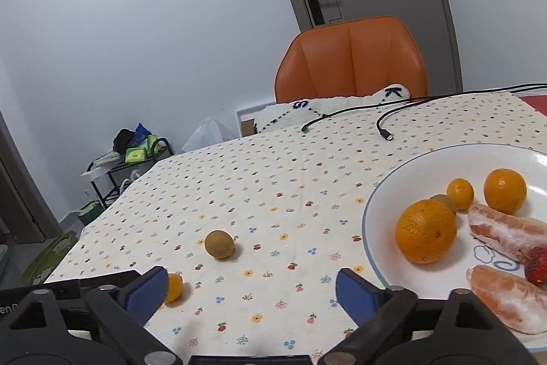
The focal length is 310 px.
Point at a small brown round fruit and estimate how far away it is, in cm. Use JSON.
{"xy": [220, 246], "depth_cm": 26.6}
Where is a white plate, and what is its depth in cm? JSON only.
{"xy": [425, 175], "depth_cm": 22.9}
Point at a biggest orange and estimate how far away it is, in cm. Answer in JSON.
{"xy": [425, 229], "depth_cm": 16.7}
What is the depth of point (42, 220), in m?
2.38
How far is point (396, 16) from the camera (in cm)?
131.1
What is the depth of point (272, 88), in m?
1.69
